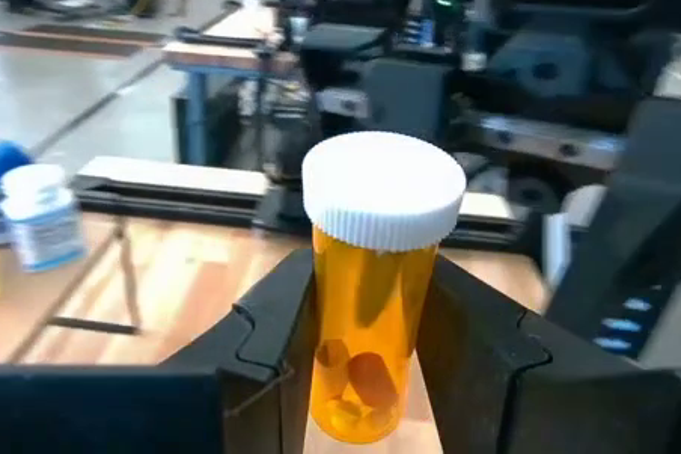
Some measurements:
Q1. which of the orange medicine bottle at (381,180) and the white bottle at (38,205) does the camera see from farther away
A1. the white bottle

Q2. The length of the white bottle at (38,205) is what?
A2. 9.0 centimeters

